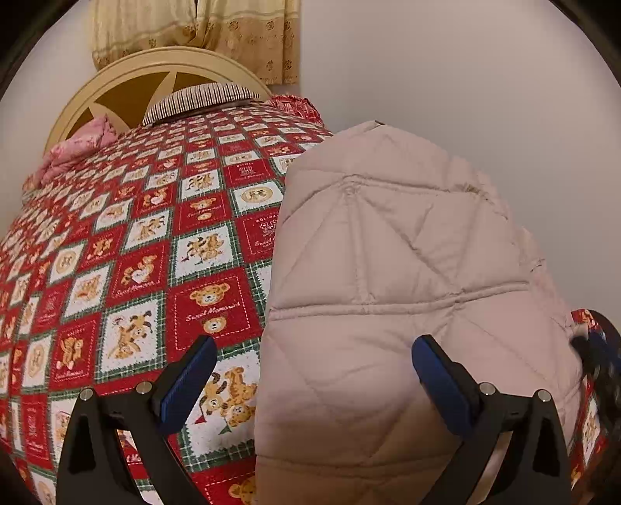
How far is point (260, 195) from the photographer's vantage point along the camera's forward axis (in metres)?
0.368

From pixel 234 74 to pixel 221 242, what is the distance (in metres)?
1.551

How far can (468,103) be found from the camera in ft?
2.560

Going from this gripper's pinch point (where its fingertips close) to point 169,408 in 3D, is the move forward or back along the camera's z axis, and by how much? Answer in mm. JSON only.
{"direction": "back", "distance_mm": 73}

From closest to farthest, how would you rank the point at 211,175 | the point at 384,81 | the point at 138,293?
the point at 138,293
the point at 211,175
the point at 384,81

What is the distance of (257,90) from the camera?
126.6 cm

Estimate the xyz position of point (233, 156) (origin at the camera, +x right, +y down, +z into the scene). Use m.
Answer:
(-0.189, -0.261, 0.502)

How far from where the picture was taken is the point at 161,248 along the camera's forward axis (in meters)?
0.274

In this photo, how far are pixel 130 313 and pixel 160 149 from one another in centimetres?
64.4

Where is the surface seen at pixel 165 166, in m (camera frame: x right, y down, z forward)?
(-0.368, -0.250, 0.475)

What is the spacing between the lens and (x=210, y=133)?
0.670 m

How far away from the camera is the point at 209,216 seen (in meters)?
0.326

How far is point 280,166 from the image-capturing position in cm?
44.9

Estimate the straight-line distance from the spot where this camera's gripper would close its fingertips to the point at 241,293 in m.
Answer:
0.126

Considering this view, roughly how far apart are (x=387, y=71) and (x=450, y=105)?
1.786ft

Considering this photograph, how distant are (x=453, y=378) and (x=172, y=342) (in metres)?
0.219

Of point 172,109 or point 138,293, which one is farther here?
point 172,109

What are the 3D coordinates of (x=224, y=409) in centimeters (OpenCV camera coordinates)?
(-6.8, 11.0, 14.9)

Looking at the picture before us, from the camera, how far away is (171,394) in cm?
6.2

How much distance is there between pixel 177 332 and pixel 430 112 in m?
1.485

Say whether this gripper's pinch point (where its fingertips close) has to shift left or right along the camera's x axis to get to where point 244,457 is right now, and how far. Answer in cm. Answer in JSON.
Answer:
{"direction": "left", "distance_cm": 4.9}

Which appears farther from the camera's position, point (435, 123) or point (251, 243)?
point (435, 123)

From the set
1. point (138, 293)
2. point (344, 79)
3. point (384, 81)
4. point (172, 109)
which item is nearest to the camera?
point (138, 293)

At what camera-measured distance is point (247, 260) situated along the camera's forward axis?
0.876ft

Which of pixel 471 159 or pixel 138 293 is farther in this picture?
pixel 471 159

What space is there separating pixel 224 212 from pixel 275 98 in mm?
1442

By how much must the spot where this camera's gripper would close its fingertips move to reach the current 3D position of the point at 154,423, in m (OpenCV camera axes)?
(-0.046, 0.011, -0.084)
